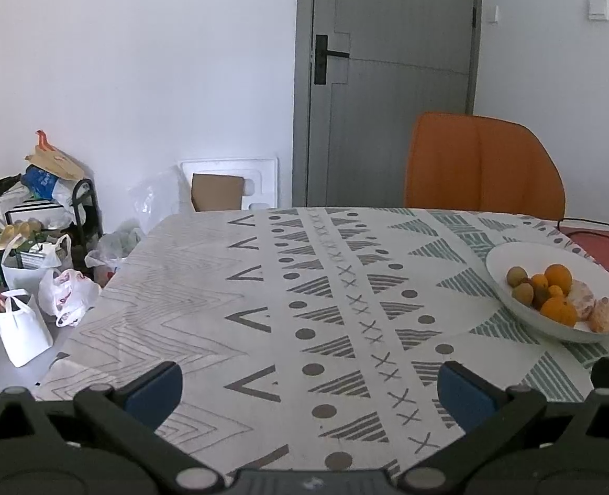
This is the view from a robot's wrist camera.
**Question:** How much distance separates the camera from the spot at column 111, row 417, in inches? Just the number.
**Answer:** 2.9

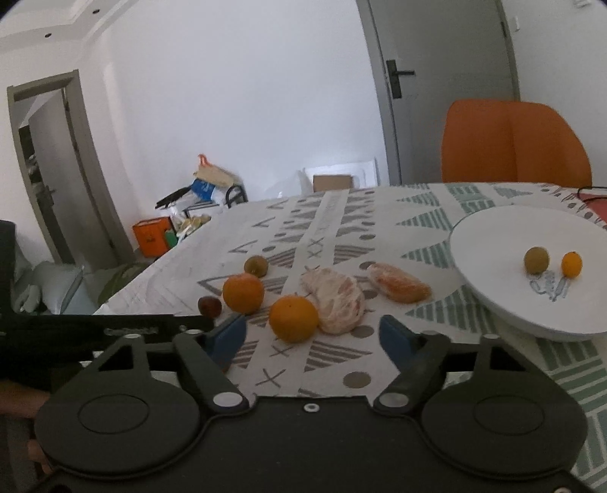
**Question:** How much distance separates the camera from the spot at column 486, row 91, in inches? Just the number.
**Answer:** 47.9

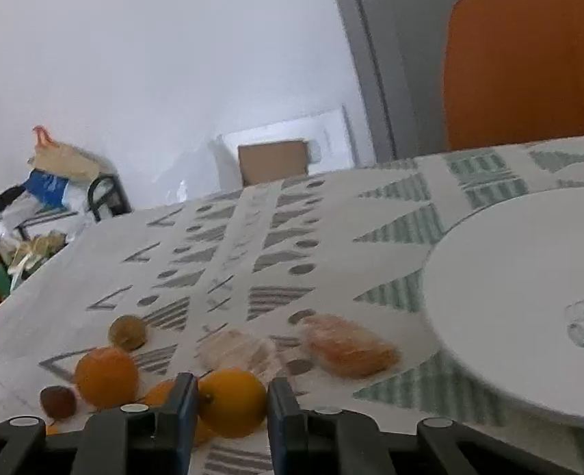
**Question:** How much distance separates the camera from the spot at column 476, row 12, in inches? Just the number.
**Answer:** 27.4

